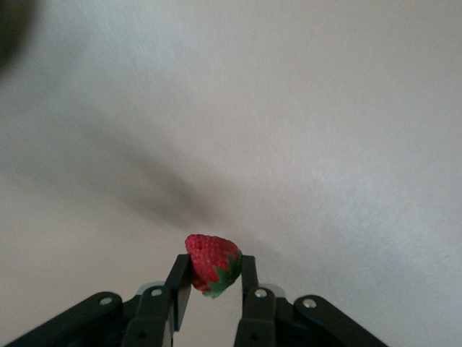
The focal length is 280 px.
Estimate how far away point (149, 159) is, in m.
0.208
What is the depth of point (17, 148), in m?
0.206
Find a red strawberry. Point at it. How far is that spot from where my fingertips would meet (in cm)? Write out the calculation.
Where the fingertips would meet: pixel (215, 282), depth ~ 16.4 cm
Red strawberry: pixel (212, 263), depth ~ 14.6 cm
Ahead = object depth - fingertip depth = 14.6 - 16.4 = -1.8 cm
Right of the fingertips ~ 0.0 cm
Down from the fingertips ~ -1.7 cm
Total distance = sqrt(ahead**2 + right**2 + down**2) = sqrt((-1.8)**2 + 0.0**2 + (-1.7)**2) = 2.5 cm
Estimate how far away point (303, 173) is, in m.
0.210
